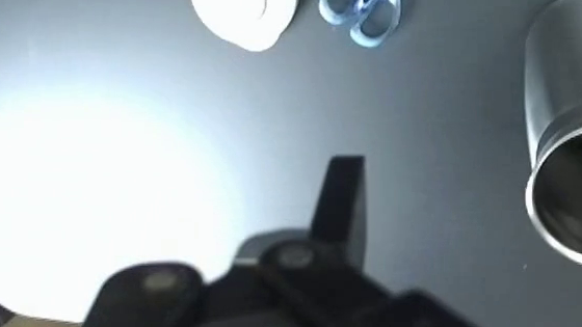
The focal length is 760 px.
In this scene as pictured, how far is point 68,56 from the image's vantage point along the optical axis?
0.71m

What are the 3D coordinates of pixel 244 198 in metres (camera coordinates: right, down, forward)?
(-0.040, 0.031, 0.720)

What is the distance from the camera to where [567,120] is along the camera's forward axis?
38.8cm

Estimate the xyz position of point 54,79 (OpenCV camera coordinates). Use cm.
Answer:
(-20.5, -7.6, 72.1)

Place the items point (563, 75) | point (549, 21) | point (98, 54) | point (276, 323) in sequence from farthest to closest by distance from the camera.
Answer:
point (98, 54) → point (549, 21) → point (563, 75) → point (276, 323)

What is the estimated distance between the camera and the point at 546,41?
50.6cm

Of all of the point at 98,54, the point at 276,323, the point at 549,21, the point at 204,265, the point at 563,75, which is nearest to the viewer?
the point at 276,323

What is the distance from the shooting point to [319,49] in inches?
24.74

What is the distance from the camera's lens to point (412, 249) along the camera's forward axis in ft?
2.28

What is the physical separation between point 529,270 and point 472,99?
17.4cm

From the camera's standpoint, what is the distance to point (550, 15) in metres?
0.54

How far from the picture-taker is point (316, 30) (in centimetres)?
62.2

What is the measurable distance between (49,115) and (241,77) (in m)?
0.19

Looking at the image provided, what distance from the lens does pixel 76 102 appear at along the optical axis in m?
0.73

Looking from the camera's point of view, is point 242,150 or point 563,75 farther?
point 242,150

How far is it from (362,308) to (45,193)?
2.384 feet

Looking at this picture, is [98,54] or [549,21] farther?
[98,54]

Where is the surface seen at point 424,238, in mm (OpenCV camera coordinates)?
(120, 68, 684)

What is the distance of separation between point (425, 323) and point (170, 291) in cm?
3.7

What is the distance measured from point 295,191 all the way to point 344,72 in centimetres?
12.8

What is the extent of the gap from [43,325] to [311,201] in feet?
4.79

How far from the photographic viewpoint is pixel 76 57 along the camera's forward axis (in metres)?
0.70

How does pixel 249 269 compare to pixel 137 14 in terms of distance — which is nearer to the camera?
pixel 249 269
